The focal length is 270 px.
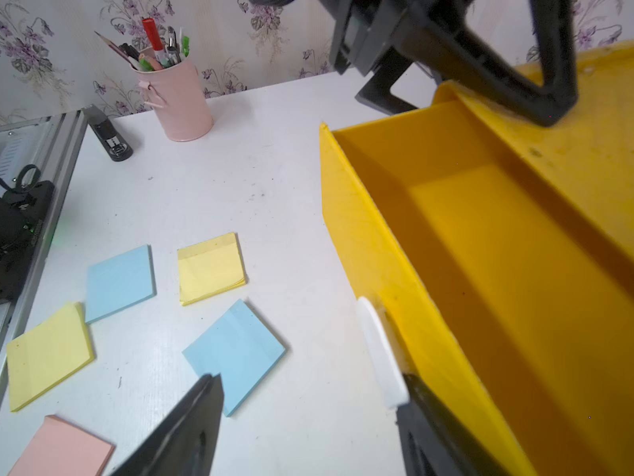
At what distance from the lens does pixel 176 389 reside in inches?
10.20

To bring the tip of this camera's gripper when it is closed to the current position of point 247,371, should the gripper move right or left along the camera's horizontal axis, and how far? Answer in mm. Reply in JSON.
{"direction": "left", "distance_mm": 64}

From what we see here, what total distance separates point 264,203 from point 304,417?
258 mm

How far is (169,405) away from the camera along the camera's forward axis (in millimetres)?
251

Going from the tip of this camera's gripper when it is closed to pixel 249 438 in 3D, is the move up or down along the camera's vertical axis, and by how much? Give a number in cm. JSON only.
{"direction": "down", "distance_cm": 11.9}

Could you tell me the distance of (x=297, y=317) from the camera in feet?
0.98

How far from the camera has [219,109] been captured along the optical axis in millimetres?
532

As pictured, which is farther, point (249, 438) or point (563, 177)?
point (249, 438)

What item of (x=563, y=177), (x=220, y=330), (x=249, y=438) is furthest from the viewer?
(x=220, y=330)

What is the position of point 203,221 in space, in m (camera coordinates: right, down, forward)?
(-0.165, -0.021, 0.373)

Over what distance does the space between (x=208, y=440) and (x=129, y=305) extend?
0.29 metres

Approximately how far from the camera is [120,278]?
323mm

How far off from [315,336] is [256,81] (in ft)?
1.85

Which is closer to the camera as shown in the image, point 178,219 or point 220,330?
point 220,330

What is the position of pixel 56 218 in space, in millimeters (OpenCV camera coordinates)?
(-397, -28, 380)

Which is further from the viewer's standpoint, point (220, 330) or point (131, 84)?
point (131, 84)

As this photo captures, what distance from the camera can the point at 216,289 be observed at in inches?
12.41

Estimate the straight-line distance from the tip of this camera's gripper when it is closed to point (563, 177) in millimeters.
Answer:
129

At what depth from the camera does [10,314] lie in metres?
0.30

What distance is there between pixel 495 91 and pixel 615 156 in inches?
2.08

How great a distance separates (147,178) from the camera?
423 millimetres

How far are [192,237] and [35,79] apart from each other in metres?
0.47

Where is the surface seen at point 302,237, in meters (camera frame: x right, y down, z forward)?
(-0.021, -0.001, 0.358)

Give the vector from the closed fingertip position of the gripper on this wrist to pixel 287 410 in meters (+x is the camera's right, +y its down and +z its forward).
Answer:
(-0.023, 0.102, 0.156)

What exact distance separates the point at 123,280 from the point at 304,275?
0.752 ft

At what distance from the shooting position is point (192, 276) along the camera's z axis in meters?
0.33

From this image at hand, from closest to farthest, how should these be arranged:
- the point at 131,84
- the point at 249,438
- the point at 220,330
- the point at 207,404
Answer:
the point at 207,404 → the point at 249,438 → the point at 220,330 → the point at 131,84
